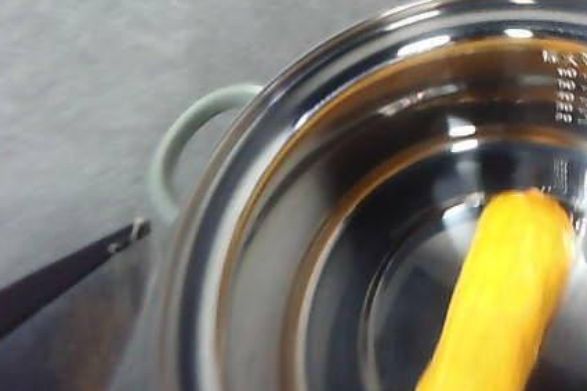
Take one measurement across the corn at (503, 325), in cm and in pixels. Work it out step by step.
Physical span ≈ 3.7 cm
Edges: (449, 305), (542, 340)
Span in the image = √((542 - 449)² + (340 - 305)²) = 99 px
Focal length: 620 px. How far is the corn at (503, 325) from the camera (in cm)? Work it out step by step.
Depth = focal length × physical span / span in the image = 620 × 3.7 / 99 = 23.2 cm
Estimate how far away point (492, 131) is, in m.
0.300
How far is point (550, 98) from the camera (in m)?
0.279
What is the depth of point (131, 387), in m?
0.343
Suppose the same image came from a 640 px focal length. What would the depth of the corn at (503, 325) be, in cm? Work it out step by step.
Depth = focal length × physical span / span in the image = 640 × 3.7 / 99 = 23.9 cm
